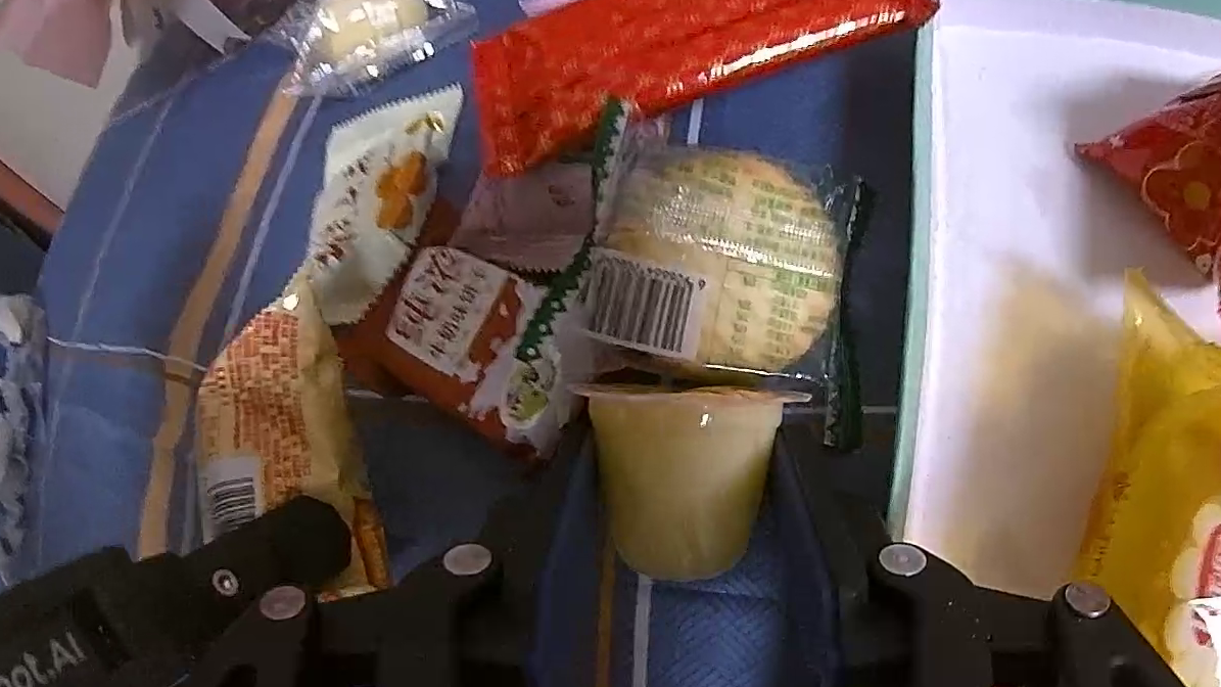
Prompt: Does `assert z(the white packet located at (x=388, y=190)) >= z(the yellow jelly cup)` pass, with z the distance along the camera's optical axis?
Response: yes

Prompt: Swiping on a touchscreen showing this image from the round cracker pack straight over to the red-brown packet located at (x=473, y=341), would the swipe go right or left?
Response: left

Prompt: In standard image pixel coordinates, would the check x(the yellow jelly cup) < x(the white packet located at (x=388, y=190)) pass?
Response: no

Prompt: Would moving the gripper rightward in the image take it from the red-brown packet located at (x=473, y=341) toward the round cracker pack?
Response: yes

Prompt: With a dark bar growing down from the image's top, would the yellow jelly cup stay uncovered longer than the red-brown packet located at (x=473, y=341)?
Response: yes

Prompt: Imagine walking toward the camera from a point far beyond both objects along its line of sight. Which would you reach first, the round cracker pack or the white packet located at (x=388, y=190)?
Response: the white packet

